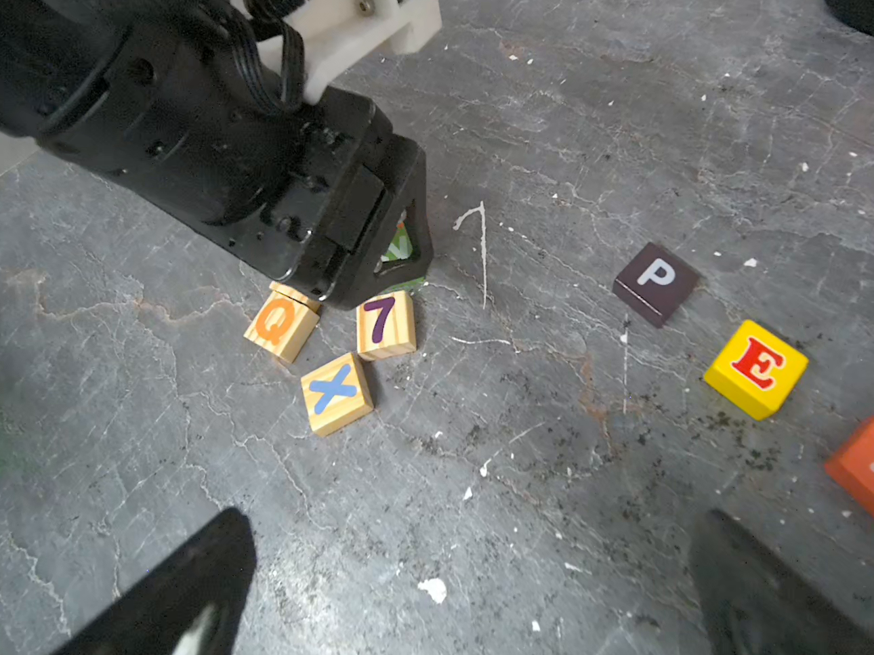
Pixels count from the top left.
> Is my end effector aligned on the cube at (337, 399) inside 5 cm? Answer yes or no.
No.
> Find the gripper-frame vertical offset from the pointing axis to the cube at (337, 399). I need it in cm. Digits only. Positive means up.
-7.3
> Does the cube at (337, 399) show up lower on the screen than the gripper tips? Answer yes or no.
No.
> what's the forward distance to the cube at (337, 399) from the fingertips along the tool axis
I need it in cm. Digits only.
11.9
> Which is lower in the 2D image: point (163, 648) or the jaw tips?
Point (163, 648).
